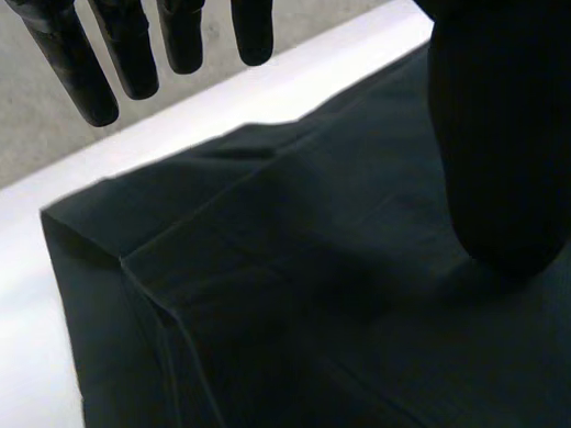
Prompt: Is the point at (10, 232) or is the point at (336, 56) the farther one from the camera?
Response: The point at (336, 56).

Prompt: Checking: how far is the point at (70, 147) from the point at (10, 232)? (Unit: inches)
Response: 6.3 inches.

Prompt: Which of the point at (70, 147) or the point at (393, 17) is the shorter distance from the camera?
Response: The point at (70, 147).

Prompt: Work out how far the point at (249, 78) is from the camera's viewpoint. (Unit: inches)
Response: 24.8 inches.

